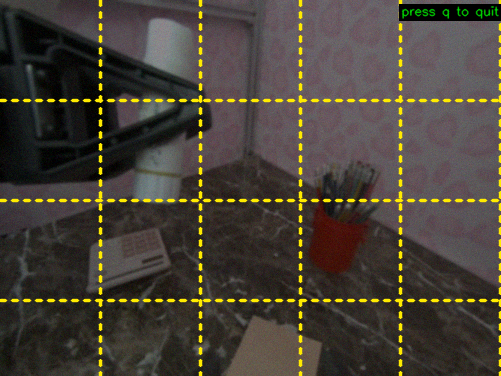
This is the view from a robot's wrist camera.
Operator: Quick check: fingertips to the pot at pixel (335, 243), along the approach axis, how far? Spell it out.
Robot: twelve inches
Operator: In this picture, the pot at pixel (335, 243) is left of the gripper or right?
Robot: right
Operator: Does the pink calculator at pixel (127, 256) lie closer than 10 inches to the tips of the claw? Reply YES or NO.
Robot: NO
